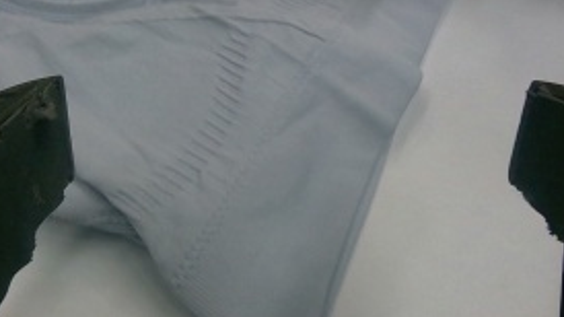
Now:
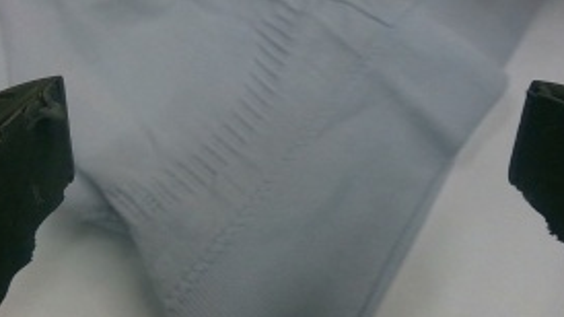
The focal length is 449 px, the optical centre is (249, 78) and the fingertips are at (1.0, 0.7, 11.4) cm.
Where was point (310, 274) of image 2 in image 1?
[289, 244]
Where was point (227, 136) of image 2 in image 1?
[204, 141]
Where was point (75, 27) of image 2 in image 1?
[55, 65]
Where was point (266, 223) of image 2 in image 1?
[248, 206]
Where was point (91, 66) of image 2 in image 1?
[76, 96]
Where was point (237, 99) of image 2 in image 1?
[208, 110]
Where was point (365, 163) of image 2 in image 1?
[320, 151]
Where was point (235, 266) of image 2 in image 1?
[228, 242]
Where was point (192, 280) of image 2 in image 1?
[193, 258]
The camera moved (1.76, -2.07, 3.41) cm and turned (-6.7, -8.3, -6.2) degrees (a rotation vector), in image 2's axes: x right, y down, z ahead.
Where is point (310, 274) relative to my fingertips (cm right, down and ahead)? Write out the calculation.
Same point in image 1: (289, 244)
Lens distortion: small
With the camera's turn undone = (289, 244) rotated by (6.7, 8.3, 6.2) degrees = (338, 196)
Shift in y = 196 - 274 = -78 px
Pixels from centre = 196 - 78 = 118 px
Depth = (focal length × move down - pixels from centre × move ahead) / shift = (449 × (-2.07) - 118 × 3.41) / (-78) = (-929.43 - 402.38) / (-78) = -1331.81 / (-78) = 17.1 cm
Right of the camera = (x - centre x) × depth / focal length = (310 - 249) × 17.1 / 449 = 2.3 cm
Down from the camera = (y - centre y) × depth / focal length = (274 - 78) × 17.1 / 449 = 7.5 cm
Offset = (right, down, depth) - fingertips = (2.3, 7.5, 17.1) - (1.0, 0.7, 11.4) = (1.3, 6.8, 5.7) cm
Between the fingers? no
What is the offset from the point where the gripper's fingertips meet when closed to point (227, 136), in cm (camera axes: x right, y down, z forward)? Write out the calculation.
Same point in image 1: (204, 141)
Lens distortion: small
With the camera's turn undone = (204, 141) rotated by (6.7, 8.3, 6.2) degrees = (266, 86)
Shift in y = 86 - 136 = -50 px
Pixels from centre = 86 - 78 = 8 px
Depth = (focal length × move down - pixels from centre × move ahead) / shift = (449 × (-2.07) - 8 × 3.41) / (-50) = (-929.43 - 27.28) / (-50) = -956.71 / (-50) = 19.1 cm
Right of the camera = (x - centre x) × depth / focal length = (227 - 249) × 19.1 / 449 = -0.9 cm
Down from the camera = (y - centre y) × depth / focal length = (136 - 78) × 19.1 / 449 = 2.5 cm
Offset = (right, down, depth) - fingertips = (-0.9, 2.5, 19.1) - (1.0, 0.7, 11.4) = (-1.9, 1.8, 7.7) cm
Between the fingers? no
